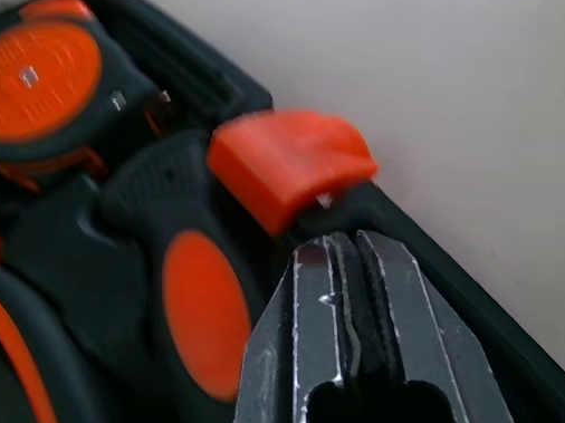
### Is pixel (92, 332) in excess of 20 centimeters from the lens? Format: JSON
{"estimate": false}

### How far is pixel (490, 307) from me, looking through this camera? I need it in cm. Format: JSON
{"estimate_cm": 9}

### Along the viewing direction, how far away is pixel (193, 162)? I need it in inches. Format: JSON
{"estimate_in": 5}

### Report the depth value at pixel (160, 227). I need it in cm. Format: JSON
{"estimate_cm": 11}

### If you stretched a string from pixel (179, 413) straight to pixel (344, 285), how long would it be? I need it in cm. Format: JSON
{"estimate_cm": 6}

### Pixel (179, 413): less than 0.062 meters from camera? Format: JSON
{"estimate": false}

